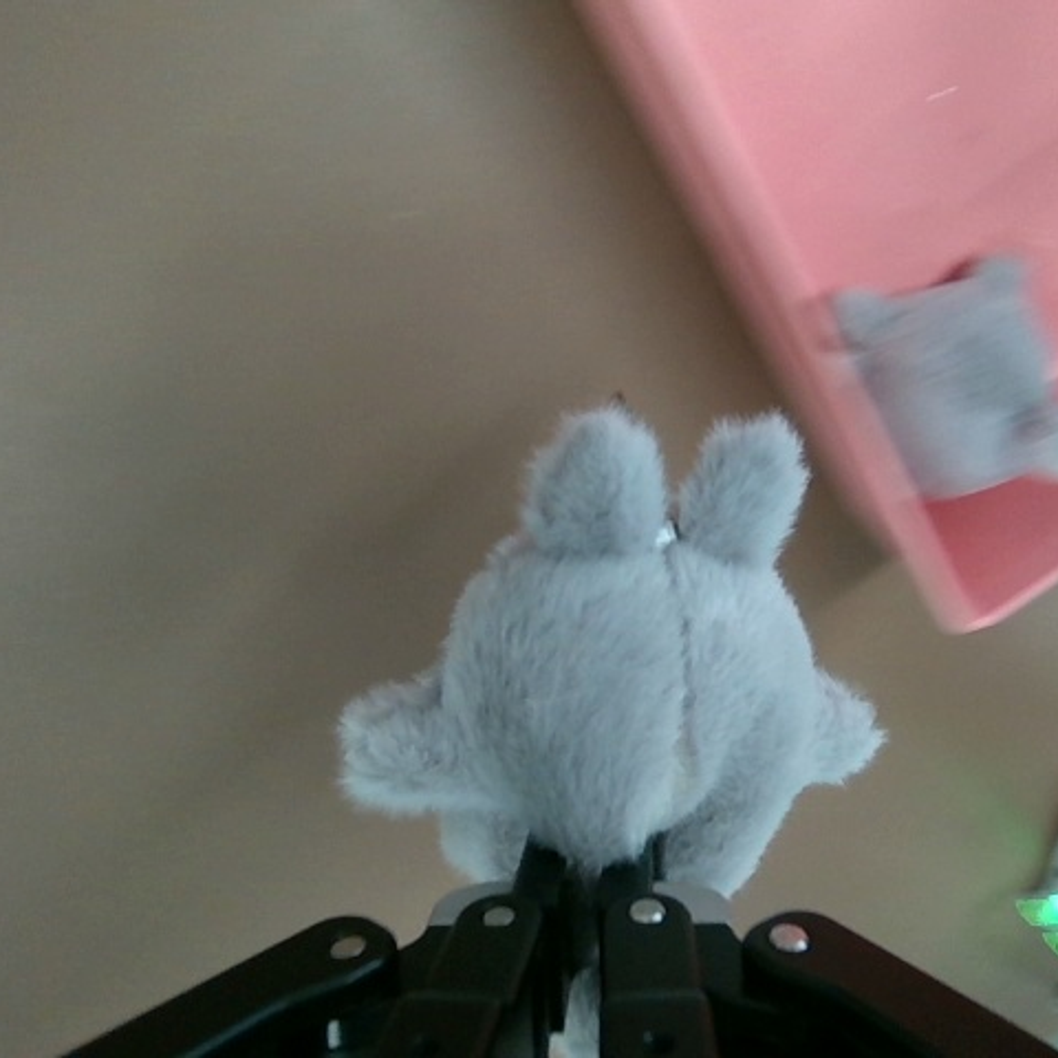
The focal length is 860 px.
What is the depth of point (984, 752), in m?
0.521
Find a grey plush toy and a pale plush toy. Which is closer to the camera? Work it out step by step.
Grey plush toy: pixel (627, 693), depth ≈ 13.0 cm
Pale plush toy: pixel (955, 364), depth ≈ 33.6 cm
Comparison: 13.0 < 33.6
Closer: grey plush toy
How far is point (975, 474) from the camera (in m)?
0.351
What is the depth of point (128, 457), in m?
0.325
